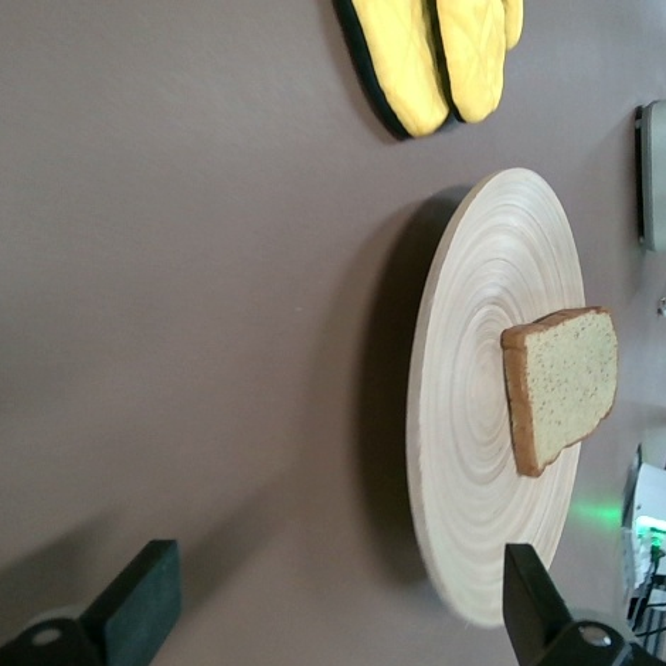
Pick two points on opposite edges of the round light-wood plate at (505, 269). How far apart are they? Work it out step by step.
Real span ≈ 26.9 cm
Edge pixels: (485, 625), (503, 172)
Span in the image = √((503 − 485)² + (625 − 172)²) = 453 px
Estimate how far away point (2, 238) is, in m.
0.14
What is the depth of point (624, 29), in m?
0.79
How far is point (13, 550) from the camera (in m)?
0.15
